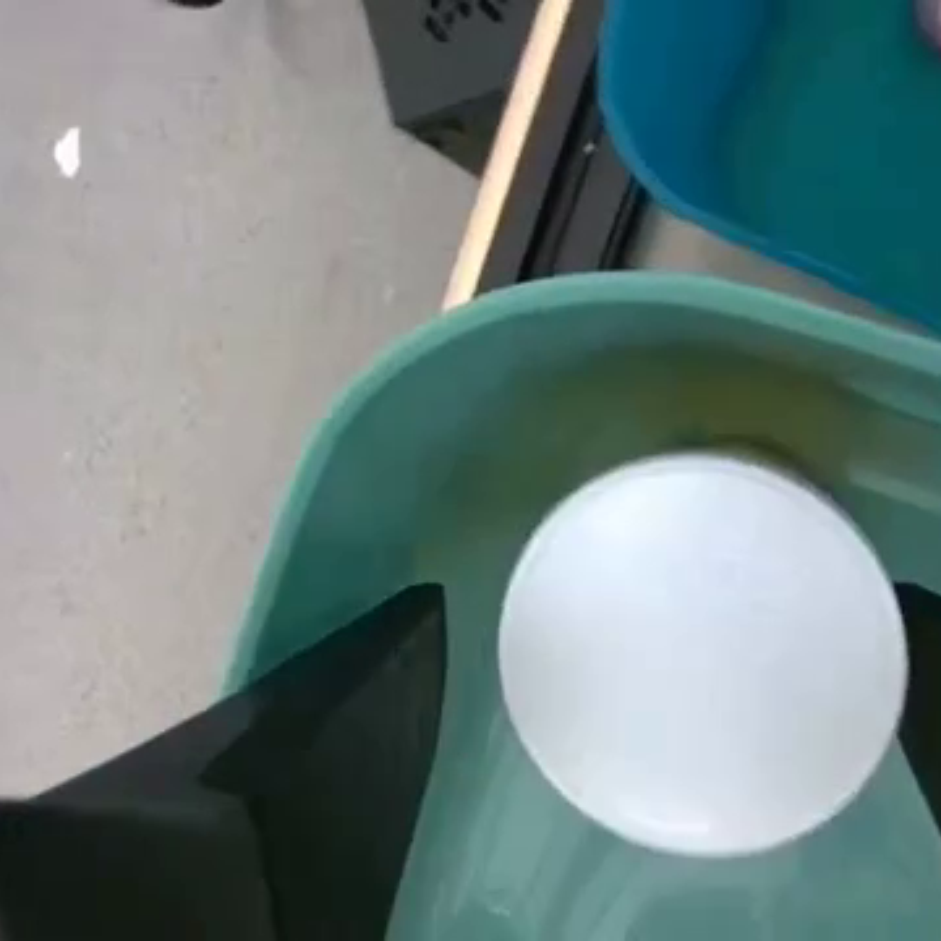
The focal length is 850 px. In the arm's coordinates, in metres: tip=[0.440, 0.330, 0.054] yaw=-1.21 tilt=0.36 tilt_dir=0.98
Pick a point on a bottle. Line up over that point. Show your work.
Bottle: at (701, 652)
Going straight down, the gripper lands at: (667, 625)
Gap right in the image ≈ 0.006 m
Gap up in the image ≈ 0.002 m
Image right, in the arm's axes = (cos(yaw), sin(yaw)) = (cos(-1.21), sin(-1.21)) = (0.353, -0.936)
Image up, in the arm's axes = (-sin(yaw), cos(yaw)) = (0.936, 0.353)
Move = gap right × image right + gap up × image up = 0.006 × (0.353, -0.936) + 0.002 × (0.936, 0.353) = (0.004, -0.005) m
Target = tip + move = (0.440, 0.330) + (0.004, -0.005) = (0.444, 0.325) m
Length of the move = √(0.004² + (-0.005)²) = 0.006 m
Lined up before the move (within 0.02 m)? 0.006 < 0.02, so yes
